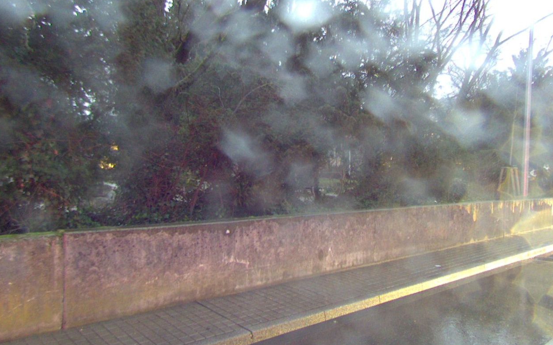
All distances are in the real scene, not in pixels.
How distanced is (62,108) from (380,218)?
497cm

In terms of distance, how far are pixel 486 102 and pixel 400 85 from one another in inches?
504

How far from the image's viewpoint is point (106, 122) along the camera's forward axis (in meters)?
6.28

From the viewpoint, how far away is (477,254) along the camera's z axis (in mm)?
7929

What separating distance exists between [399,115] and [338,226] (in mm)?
5013

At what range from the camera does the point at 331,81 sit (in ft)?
31.7

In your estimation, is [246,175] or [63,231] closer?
[63,231]

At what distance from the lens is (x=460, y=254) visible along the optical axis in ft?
27.4

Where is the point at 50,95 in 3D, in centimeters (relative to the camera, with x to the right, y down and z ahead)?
(-297, -98, 565)

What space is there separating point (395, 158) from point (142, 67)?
19.1ft

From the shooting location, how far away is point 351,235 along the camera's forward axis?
6472 mm

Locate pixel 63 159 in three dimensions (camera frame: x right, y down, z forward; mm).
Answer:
(-3078, -188, 6218)

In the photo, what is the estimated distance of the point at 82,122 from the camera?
5539 mm

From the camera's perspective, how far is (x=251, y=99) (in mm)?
8767

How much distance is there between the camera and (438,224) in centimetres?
820

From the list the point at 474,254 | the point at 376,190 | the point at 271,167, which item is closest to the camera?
the point at 271,167

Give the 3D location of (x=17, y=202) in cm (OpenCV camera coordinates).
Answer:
(-333, 37, 551)

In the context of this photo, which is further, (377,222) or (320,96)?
(320,96)

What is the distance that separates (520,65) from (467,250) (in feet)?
93.1

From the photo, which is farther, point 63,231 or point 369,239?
point 369,239

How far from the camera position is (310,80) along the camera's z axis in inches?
358

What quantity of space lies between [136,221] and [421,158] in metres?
6.69

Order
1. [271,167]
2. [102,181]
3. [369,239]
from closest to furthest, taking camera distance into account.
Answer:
[102,181] → [369,239] → [271,167]
